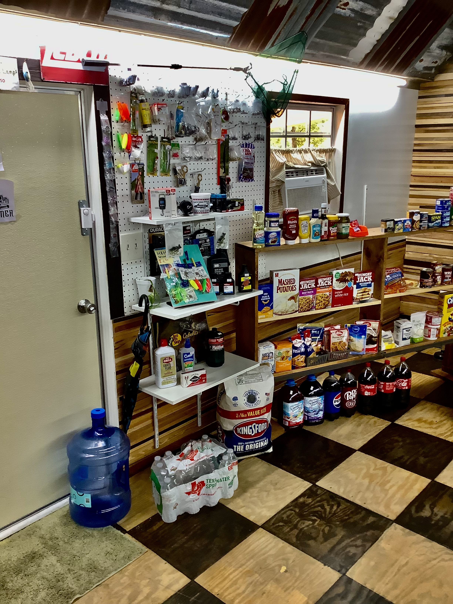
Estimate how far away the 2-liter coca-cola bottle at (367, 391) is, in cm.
324.4
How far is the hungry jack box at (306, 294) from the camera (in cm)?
297.9
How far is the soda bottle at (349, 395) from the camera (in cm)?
325.0
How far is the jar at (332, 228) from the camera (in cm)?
297.0
